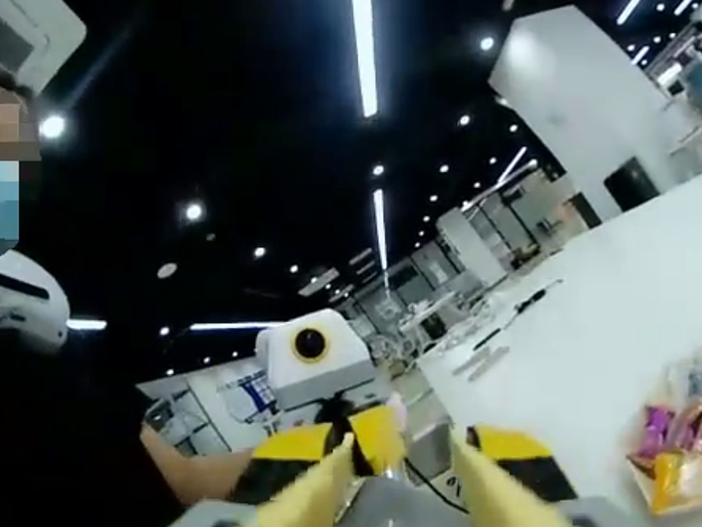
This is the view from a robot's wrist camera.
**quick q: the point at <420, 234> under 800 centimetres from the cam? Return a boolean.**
true

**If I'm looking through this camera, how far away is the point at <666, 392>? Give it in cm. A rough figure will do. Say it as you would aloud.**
twenty-one centimetres

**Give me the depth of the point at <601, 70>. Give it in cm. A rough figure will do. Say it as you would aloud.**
one hundred ninety-five centimetres

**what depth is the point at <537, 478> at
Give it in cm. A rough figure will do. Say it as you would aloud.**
six centimetres

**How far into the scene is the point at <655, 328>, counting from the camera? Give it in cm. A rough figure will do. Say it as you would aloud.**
thirty-four centimetres

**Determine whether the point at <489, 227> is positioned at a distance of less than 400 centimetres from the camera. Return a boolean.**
false

